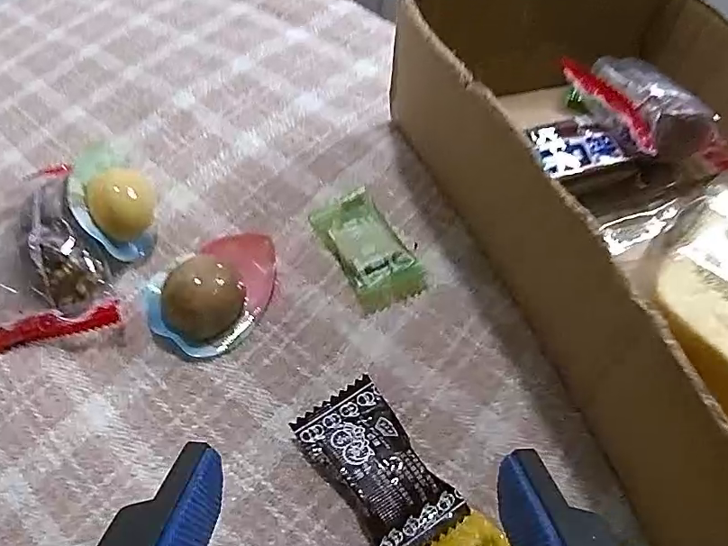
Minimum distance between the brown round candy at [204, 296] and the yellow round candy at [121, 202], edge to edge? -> 3 centimetres
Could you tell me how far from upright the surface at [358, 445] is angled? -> 76 degrees
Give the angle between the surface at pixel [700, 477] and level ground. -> 84 degrees
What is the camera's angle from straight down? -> 35 degrees
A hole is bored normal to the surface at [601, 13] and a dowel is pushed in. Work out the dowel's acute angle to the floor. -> 10 degrees
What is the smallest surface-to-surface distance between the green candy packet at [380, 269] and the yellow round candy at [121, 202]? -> 6 centimetres
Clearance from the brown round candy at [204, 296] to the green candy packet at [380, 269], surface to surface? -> 3 centimetres
